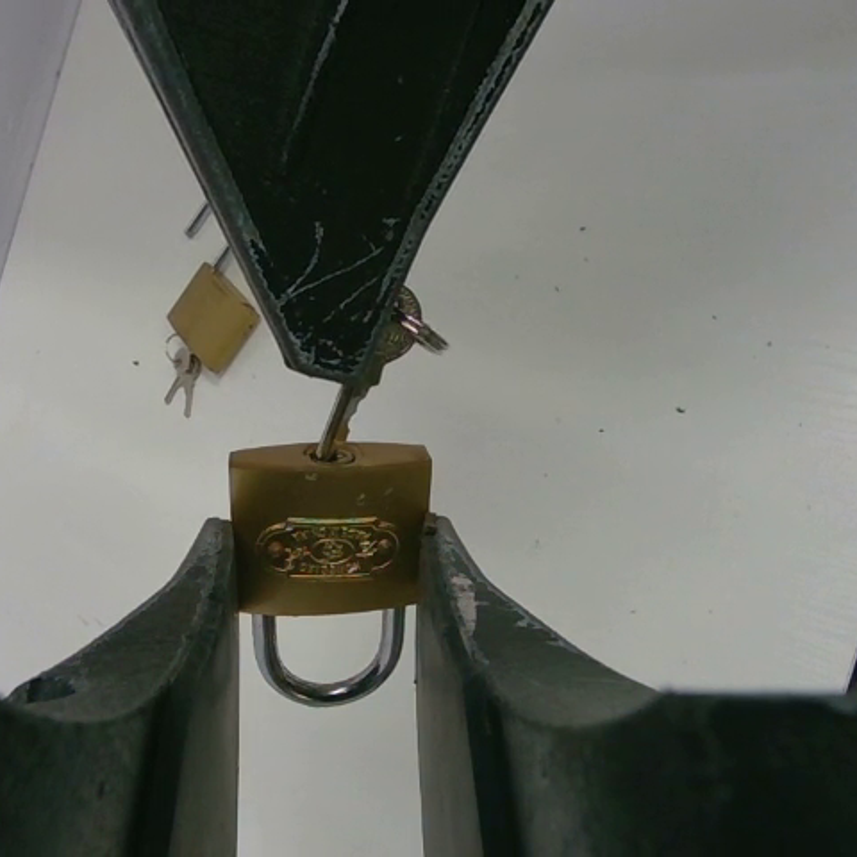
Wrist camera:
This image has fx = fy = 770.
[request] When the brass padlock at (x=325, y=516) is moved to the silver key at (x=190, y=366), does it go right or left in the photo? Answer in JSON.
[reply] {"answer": "left"}
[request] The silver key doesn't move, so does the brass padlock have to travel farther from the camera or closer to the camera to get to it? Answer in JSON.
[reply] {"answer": "farther"}
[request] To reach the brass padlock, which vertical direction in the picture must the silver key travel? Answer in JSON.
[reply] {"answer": "down"}
